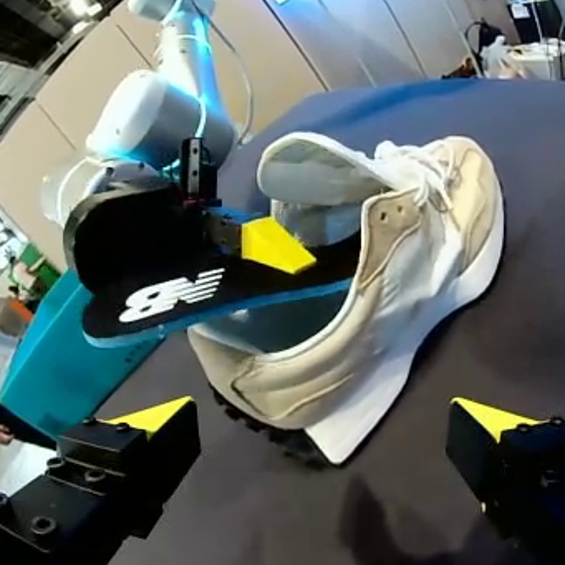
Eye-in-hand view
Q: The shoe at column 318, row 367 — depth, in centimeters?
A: Somewhere near 17.2 cm.
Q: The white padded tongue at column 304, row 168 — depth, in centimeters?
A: Somewhere near 19.6 cm.
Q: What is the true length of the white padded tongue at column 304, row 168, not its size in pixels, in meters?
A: About 0.072 m, I think.
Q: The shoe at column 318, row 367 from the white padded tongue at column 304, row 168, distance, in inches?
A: Estimated: 4.4 in.
